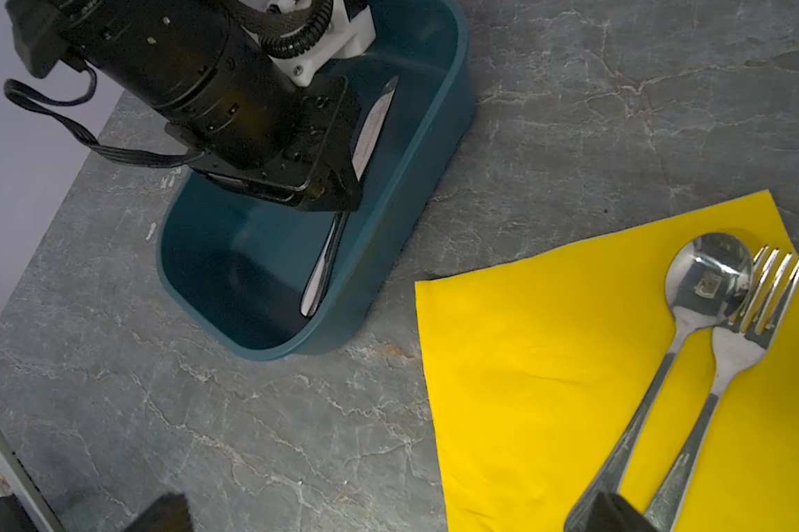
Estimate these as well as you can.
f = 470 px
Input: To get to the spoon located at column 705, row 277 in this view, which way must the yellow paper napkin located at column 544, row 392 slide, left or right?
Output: right
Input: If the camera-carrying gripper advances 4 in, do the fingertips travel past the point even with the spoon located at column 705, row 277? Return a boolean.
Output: False
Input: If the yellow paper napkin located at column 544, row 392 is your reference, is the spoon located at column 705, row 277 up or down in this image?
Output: up
